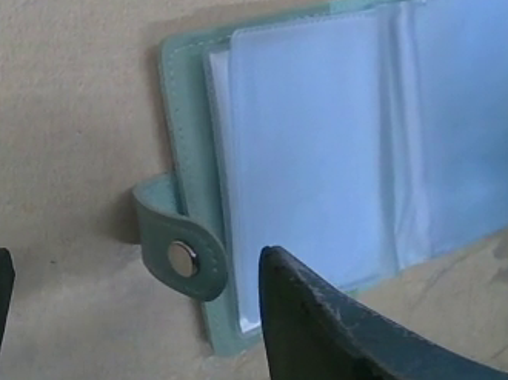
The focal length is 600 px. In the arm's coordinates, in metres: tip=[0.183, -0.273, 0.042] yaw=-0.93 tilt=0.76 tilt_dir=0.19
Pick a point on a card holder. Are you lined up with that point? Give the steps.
Card holder: pixel (187, 239)
Where the gripper would land if lowered vertically: (97, 230)
Gap right in the picture ≈ 0.011 m
Gap up in the picture ≈ 0.007 m
Picture right, in the arm's axes = (cos(yaw), sin(yaw)) = (cos(-0.93), sin(-0.93)) = (0.598, -0.802)
Picture up, in the arm's axes = (-sin(yaw), cos(yaw)) = (0.802, 0.598)
Move = gap right × picture right + gap up × picture up = 0.011 × (0.598, -0.802) + 0.007 × (0.802, 0.598) = (0.012, -0.005) m
New position = tip + move = (0.183, -0.273) + (0.012, -0.005) = (0.195, -0.278) m
Distance to move = √(0.012² + (-0.005)²) = 0.013 m
Lined up (within 0.02 m)? 0.013 < 0.02, so yes
